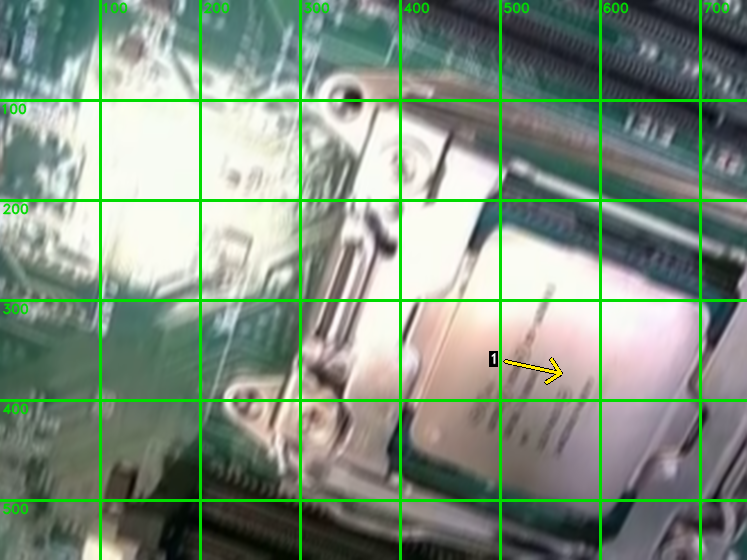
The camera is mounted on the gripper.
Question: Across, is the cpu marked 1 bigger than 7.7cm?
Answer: no

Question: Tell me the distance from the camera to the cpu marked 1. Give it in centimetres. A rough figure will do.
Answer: 14cm

